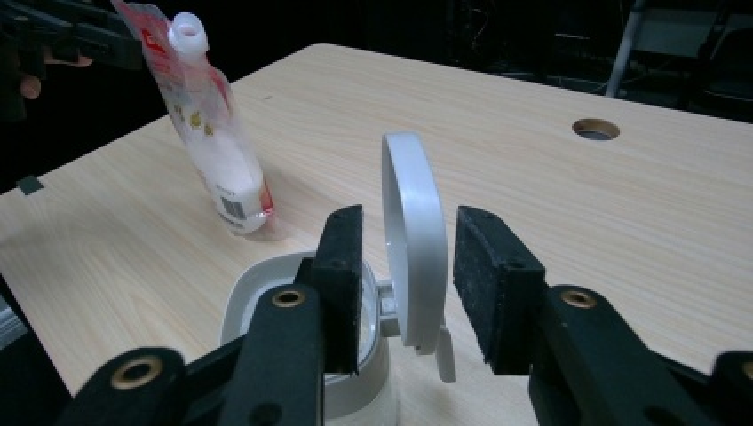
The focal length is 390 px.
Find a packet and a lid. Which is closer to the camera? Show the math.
Packet: at (192, 84), depth ≈ 27.1 cm
Lid: at (414, 217), depth ≈ 11.8 cm
Compare the depths: 11.8 < 27.1
Closer: lid
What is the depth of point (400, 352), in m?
0.271
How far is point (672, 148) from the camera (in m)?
0.404
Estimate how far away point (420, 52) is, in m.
1.629
